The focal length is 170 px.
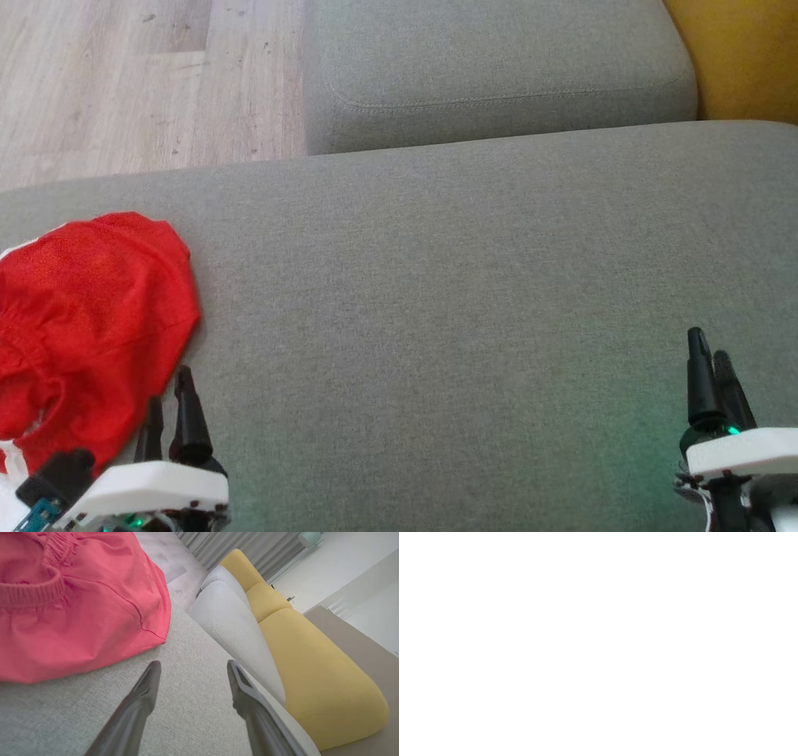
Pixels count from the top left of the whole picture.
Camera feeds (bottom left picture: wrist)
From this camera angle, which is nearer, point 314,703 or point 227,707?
point 227,707

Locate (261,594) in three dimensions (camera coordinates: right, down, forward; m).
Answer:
(0.777, -0.624, 2.157)

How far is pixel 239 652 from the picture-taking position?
0.665 meters

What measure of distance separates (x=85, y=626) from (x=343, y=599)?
2204mm

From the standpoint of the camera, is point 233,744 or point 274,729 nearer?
point 274,729

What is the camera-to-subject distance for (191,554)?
123.00 inches

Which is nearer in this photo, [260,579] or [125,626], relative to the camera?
[125,626]

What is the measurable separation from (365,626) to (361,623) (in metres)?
0.054

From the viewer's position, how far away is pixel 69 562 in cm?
13.4

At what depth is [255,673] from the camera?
0.691m

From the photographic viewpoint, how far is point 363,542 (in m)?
1.902

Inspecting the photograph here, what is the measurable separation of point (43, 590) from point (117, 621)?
0.166ft

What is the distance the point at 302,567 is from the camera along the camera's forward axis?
265.0 centimetres

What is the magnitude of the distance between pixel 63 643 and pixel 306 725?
0.942 metres

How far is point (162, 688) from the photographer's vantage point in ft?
0.666

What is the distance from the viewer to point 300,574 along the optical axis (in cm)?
252.9

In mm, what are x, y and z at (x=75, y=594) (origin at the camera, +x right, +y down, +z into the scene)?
(-103, -41, 133)
